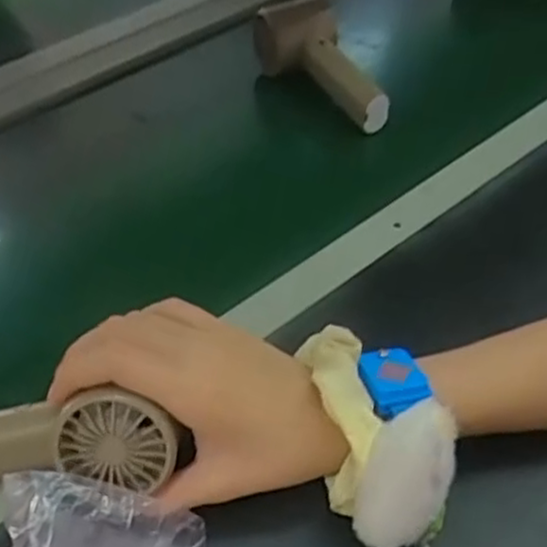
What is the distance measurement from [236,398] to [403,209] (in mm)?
244

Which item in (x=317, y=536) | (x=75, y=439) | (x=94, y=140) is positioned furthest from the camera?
(x=94, y=140)

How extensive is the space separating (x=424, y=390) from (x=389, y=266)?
0.161 meters

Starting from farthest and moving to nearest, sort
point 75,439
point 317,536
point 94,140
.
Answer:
point 94,140 → point 317,536 → point 75,439

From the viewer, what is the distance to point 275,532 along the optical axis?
1.110 feet

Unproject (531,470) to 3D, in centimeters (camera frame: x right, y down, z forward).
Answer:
(12.8, 9.8, 36.9)

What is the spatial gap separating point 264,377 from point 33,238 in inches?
13.74

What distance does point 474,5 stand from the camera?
2.788 feet

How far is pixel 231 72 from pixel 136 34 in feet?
0.458

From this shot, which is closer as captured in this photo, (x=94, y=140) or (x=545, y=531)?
(x=545, y=531)

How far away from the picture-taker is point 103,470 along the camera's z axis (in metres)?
0.310

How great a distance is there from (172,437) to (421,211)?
28.6 centimetres

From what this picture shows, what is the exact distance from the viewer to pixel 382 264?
18.85 inches

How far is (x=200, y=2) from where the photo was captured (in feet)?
2.706

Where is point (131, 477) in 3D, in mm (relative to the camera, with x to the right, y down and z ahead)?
(-62, 89, 311)

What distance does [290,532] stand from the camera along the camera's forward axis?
1.111 ft

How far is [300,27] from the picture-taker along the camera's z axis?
25.52 inches

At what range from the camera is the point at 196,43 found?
0.716 m

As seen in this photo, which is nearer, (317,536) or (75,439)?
(75,439)

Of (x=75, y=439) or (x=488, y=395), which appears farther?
(x=488, y=395)

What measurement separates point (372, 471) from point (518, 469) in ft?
0.332

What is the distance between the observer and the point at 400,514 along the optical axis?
0.306 m

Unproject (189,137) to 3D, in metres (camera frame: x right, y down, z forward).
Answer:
(-0.076, -0.120, 0.674)
